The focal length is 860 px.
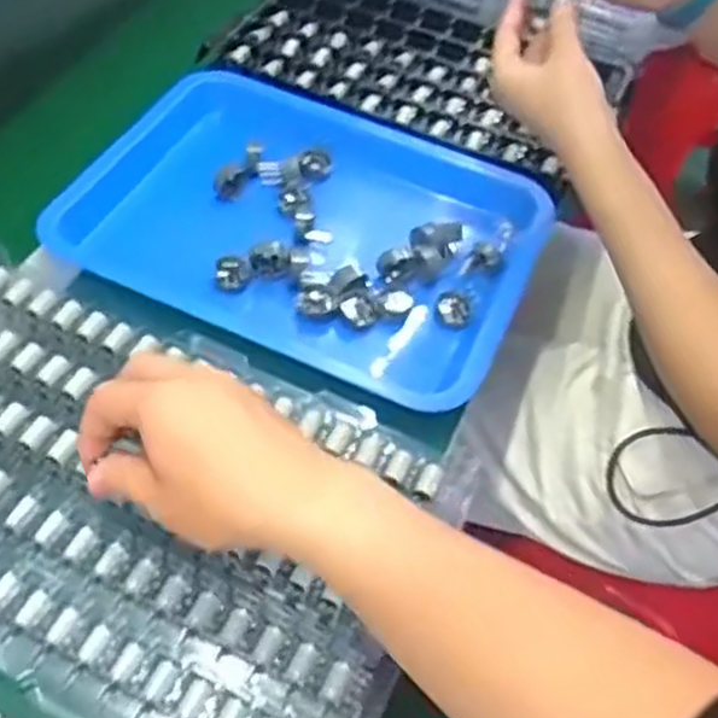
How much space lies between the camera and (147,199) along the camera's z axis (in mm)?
664

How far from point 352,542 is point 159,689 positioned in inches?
5.10

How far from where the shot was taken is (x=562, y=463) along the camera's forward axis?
2.530 feet

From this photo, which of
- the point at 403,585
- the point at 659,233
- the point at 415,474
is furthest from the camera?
the point at 659,233

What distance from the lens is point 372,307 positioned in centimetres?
62.6

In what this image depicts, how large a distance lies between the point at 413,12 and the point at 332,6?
0.270ft

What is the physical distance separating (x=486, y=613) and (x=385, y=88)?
1.726 ft

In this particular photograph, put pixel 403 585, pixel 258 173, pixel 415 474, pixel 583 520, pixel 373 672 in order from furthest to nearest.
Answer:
1. pixel 583 520
2. pixel 258 173
3. pixel 415 474
4. pixel 373 672
5. pixel 403 585

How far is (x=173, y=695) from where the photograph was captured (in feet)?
1.398

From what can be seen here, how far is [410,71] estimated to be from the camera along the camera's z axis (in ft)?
2.635

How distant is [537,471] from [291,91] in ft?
1.313

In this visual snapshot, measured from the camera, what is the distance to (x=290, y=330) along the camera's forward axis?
59.7 centimetres

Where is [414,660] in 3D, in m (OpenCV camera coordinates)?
(0.025, 0.140, 0.405)

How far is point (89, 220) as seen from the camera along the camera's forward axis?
0.625m

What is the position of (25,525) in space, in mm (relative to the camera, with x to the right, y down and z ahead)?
(-187, 93, 466)

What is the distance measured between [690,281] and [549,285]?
1.065ft

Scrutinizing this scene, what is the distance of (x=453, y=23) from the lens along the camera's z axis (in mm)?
865

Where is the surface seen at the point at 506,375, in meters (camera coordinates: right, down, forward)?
(0.142, 0.016, 0.863)

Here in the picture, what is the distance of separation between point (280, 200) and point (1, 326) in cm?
24.3

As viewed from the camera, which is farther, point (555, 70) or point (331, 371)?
point (555, 70)

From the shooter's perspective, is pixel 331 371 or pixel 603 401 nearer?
pixel 331 371

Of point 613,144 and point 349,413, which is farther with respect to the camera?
point 613,144

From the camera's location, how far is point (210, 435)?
0.411 m
